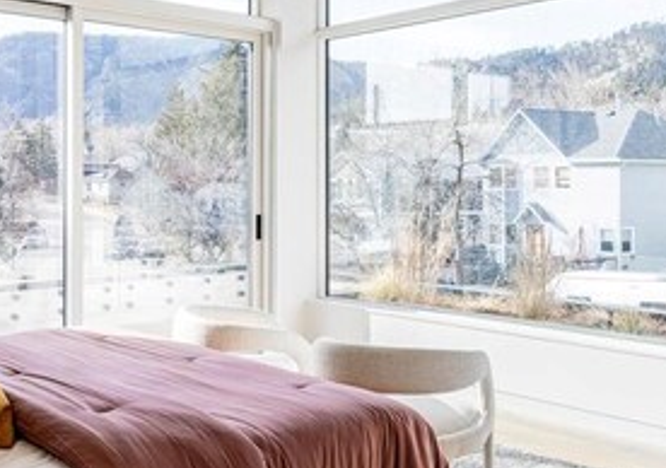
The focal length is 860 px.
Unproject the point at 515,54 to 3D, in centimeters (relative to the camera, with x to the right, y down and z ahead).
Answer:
(101, -101, 493)

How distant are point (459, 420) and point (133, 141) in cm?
278

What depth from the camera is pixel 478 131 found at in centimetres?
510

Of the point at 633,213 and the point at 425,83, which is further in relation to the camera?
the point at 425,83

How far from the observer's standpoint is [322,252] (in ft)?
19.5

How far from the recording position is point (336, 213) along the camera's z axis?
589cm

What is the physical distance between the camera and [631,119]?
14.8 ft

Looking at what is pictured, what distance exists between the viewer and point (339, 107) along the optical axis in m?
5.83

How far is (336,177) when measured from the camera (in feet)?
19.3

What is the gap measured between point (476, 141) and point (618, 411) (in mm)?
1681

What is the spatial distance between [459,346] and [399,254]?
80 cm

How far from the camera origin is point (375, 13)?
5.53 meters

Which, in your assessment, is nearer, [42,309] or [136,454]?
[136,454]

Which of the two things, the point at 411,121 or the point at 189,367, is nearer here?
the point at 189,367

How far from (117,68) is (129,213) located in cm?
85

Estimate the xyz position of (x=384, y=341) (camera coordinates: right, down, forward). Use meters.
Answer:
(0.31, 0.65, 5.33)

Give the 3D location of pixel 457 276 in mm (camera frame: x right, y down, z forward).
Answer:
(725, 249, 5215)

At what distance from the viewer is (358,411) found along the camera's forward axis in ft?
7.80

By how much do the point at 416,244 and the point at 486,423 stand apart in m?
2.32

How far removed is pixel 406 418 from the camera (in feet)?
8.05

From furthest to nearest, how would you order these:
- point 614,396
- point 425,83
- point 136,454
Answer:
1. point 425,83
2. point 614,396
3. point 136,454

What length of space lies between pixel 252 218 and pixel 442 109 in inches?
56.0

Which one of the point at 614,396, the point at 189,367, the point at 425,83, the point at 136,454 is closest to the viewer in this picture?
the point at 136,454
